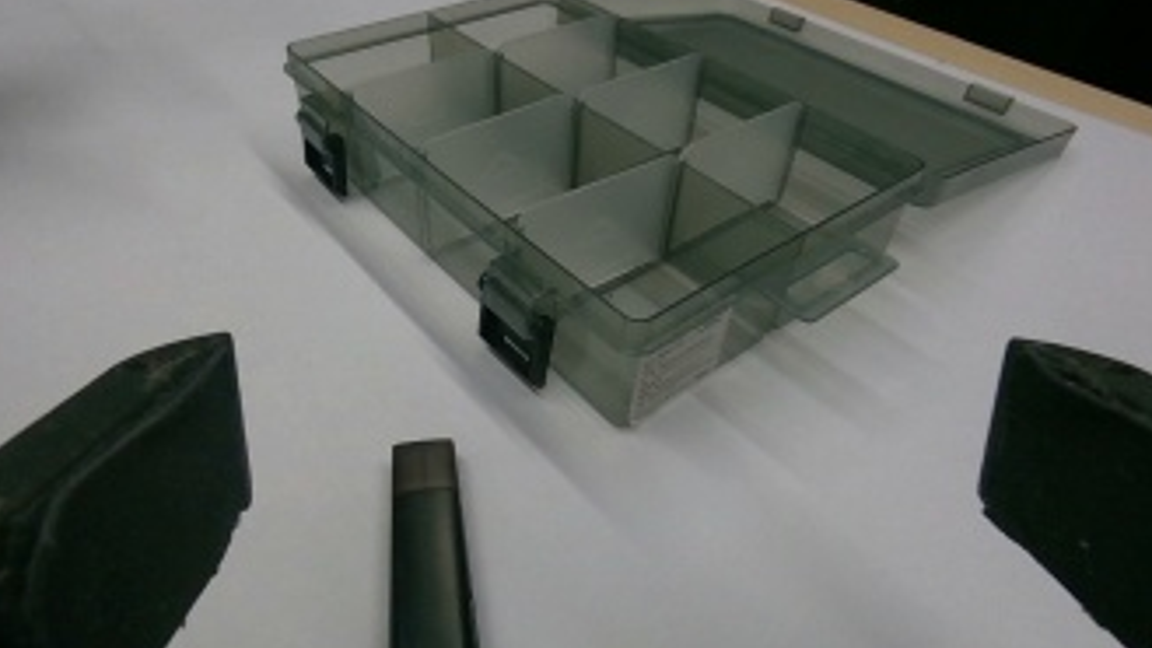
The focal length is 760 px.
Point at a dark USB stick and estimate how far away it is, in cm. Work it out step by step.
Location: (432, 632)
Edges: (393, 569), (467, 569)
Apparent size = 467 − 393 = 74 px
True size ≈ 1.6 cm
Distance = focal length × true size ÷ apparent size = 760 × 1.6 ÷ 74 = 16.4 cm
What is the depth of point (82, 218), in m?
0.27
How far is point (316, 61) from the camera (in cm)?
29.0
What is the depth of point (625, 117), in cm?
28.3
